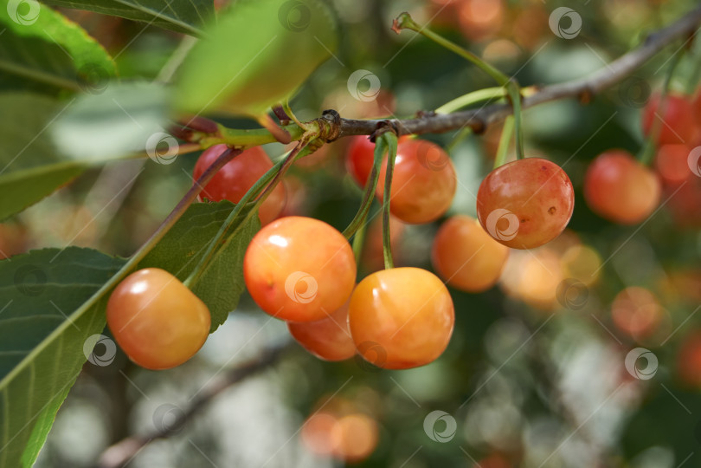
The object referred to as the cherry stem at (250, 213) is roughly 3.4 cm long.
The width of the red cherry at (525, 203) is 1.9 cm.
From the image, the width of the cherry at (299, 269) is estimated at 2.0 cm.
